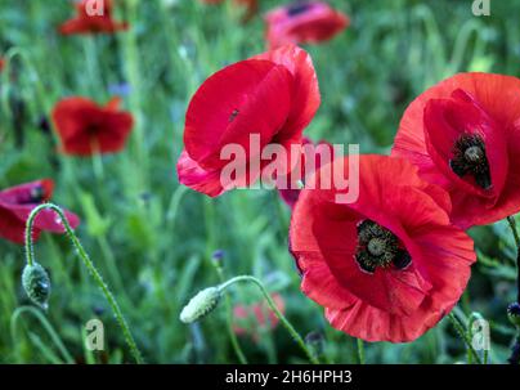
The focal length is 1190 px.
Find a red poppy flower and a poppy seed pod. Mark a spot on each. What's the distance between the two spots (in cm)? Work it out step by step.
Red poppy flower: pixel (381, 252), depth ≈ 46.8 cm
Poppy seed pod: pixel (36, 285), depth ≈ 48.6 cm
Offset in the image plane ≈ 14.0 cm
Depth offset = 48.6 - 46.8 = 1.8 cm
Distance = √(offset in the image plane² + depth offset²) = √(14.0² + 1.8²) = 14.1 cm
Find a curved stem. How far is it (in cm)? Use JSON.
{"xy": [88, 267], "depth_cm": 48.5}
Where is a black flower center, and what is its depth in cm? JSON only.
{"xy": [380, 247], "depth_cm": 46.7}
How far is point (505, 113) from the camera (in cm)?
46.1
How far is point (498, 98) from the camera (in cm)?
46.1
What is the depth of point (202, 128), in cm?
47.2
